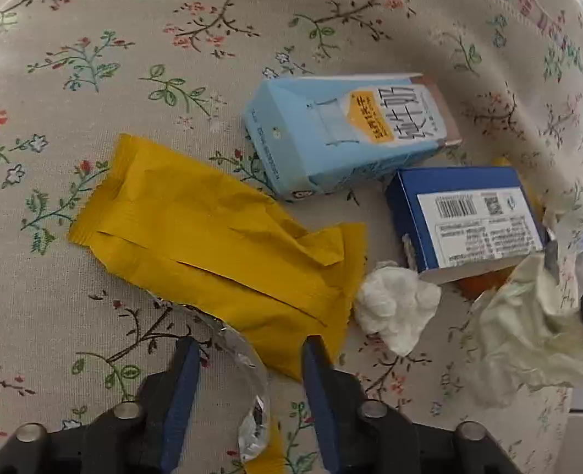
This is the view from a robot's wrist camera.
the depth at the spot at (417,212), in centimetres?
16.3 cm or so.
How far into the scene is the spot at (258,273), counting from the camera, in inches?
About 5.1 in.
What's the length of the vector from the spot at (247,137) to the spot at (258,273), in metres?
0.072 m
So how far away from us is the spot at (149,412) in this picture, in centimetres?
7.2 cm.
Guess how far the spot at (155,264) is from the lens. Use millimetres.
I'd say 116 mm.
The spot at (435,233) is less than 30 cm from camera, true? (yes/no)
yes
